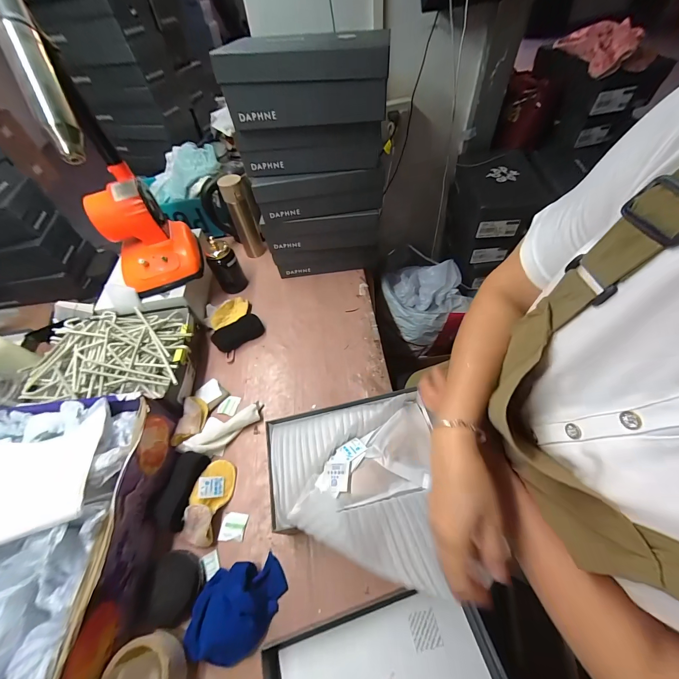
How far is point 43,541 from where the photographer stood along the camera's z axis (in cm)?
37.6

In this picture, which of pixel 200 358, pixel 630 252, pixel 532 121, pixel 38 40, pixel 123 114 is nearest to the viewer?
pixel 630 252

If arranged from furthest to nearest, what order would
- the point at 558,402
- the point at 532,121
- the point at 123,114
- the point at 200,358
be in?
the point at 123,114 → the point at 532,121 → the point at 200,358 → the point at 558,402

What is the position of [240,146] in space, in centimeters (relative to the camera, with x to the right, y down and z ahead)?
(-20.5, -40.1, 61.0)

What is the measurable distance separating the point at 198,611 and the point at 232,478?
189 mm

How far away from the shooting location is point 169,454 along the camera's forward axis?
0.576 m

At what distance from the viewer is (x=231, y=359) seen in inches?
28.58

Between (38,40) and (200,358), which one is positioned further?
(200,358)

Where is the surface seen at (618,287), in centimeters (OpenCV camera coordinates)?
(18.6, -3.5, 19.5)

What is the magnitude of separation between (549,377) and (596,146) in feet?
3.490

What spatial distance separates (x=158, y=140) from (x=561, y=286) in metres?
1.255

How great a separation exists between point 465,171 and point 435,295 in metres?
0.397

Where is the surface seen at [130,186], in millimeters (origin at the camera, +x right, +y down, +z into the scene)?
(-464, -340, 652)

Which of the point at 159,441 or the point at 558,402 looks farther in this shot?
the point at 159,441

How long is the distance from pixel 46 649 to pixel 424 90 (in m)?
1.269

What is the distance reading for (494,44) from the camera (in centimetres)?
74.5

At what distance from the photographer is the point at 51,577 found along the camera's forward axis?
39.2 centimetres

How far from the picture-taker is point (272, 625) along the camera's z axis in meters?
0.442

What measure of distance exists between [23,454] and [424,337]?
3.044 feet

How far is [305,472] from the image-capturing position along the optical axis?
0.491 metres

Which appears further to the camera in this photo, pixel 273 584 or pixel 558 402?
pixel 273 584

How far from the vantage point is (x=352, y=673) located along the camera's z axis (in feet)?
1.339

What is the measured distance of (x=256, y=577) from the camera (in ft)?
1.540
